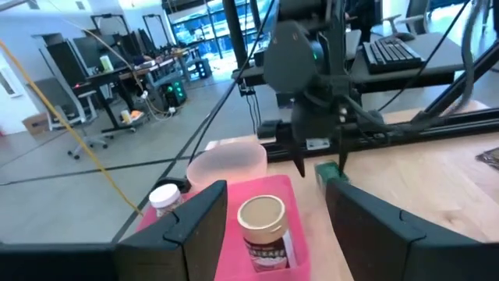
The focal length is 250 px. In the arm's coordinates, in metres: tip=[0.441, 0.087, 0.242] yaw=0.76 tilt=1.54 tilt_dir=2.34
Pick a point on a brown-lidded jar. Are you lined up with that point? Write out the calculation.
Brown-lidded jar: pixel (261, 226)
Where the gripper would land, going straight down: below the picture
Gap right in the picture ~ -0.031 m
Gap up in the picture ~ 0.125 m
Picture right, in the arm's axes = (cos(yaw), sin(yaw)) = (cos(0.76), sin(0.76)) = (0.725, 0.689)
Picture up, in the arm's axes = (-sin(yaw), cos(yaw)) = (-0.689, 0.725)
Move = gap right * picture right + gap up * picture up = -0.031 * (0.725, 0.689) + 0.125 * (-0.689, 0.725) = (-0.109, 0.069) m
New position = tip + move = (0.441, 0.087) + (-0.109, 0.069) = (0.332, 0.156) m
Length of the move = sqrt((-0.109)**2 + 0.069**2) = 0.129 m
Lined up (within 0.02 m)? 0.129 >= 0.02, so no
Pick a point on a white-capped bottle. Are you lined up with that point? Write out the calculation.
White-capped bottle: pixel (166, 197)
Where the gripper would land, going straight down: below the picture
Gap right in the picture ~ -0.176 m
Gap up in the picture ~ 0.227 m
Picture right, in the arm's axes = (cos(yaw), sin(yaw)) = (cos(0.76), sin(0.76)) = (0.725, 0.689)
Picture up, in the arm's axes = (-sin(yaw), cos(yaw)) = (-0.689, 0.725)
Move = gap right * picture right + gap up * picture up = -0.176 * (0.725, 0.689) + 0.227 * (-0.689, 0.725) = (-0.284, 0.043) m
New position = tip + move = (0.441, 0.087) + (-0.284, 0.043) = (0.157, 0.130) m
Length of the move = sqrt((-0.284)**2 + 0.043**2) = 0.287 m
Lined up (within 0.02 m)? 0.287 >= 0.02, so no
